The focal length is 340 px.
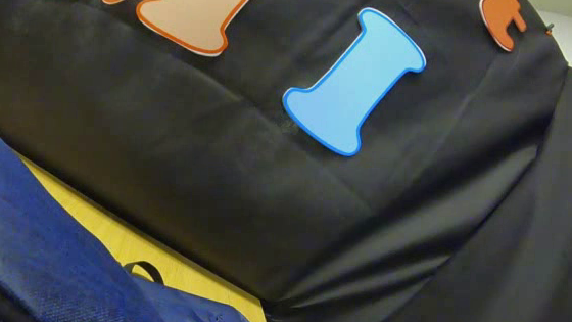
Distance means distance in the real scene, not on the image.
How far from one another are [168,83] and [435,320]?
76.3 centimetres

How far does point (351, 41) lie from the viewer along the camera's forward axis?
0.498 m

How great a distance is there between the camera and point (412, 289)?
673mm

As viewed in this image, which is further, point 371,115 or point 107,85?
point 371,115

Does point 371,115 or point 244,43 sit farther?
point 371,115

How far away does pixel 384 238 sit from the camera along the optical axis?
0.607 m

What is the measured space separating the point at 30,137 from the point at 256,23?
1.319ft

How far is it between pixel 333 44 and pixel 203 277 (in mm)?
494

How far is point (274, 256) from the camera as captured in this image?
1.826ft

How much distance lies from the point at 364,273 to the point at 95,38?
67.5 cm

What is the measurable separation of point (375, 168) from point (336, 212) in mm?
112

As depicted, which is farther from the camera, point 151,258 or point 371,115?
point 371,115

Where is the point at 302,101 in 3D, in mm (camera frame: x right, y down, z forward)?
(29, -104, 496)

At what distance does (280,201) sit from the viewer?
530mm

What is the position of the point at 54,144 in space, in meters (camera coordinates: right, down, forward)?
(-0.349, -0.049, 0.414)

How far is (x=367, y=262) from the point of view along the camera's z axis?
61.2cm

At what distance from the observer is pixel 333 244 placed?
58.0 cm

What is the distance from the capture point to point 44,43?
1.207 ft

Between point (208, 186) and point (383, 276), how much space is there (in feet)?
1.399

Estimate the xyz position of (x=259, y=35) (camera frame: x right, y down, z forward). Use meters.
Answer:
(-0.027, -0.215, 0.455)

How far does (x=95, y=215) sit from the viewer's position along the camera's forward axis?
0.440 m
